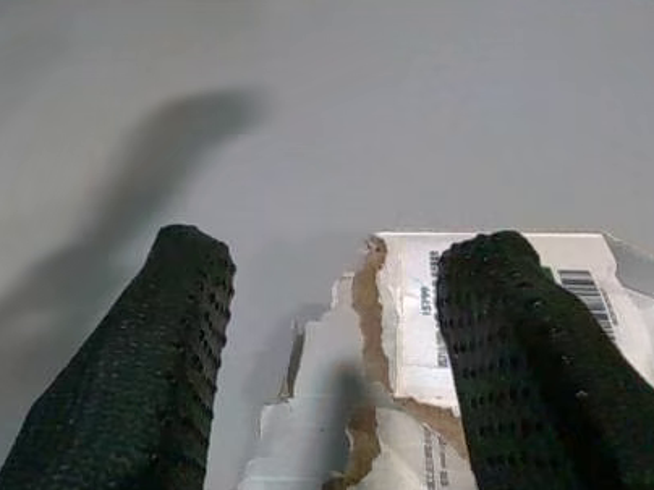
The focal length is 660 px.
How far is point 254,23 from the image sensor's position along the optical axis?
1.347 feet

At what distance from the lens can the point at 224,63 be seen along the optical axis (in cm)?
37.0

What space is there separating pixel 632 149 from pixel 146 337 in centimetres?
23.2

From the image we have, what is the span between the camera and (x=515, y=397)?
79 mm

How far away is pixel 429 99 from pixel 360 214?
0.09 metres

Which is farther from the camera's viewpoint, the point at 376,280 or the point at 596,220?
the point at 596,220

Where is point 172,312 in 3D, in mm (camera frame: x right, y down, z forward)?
(-18, 8, 73)

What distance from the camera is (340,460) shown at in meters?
0.14

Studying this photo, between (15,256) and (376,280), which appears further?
(15,256)

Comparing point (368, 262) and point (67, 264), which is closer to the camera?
point (368, 262)

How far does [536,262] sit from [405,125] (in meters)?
0.20

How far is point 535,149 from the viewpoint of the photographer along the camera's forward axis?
260 mm

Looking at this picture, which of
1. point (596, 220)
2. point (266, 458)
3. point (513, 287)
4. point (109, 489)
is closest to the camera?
point (109, 489)

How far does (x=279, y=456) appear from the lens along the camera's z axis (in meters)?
0.15

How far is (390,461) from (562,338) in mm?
70

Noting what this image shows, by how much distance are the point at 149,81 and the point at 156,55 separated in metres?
0.04

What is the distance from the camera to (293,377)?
0.532 ft

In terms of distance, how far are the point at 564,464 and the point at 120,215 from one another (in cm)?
22.9

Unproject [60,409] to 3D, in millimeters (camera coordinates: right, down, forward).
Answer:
(-25, 16, 62)

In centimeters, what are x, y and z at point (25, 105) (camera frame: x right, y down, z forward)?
(-17.5, -8.0, 36.6)

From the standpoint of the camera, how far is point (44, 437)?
0.197ft

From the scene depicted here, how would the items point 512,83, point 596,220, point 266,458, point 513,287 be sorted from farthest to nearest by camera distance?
1. point 512,83
2. point 596,220
3. point 266,458
4. point 513,287

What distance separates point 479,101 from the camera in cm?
29.5
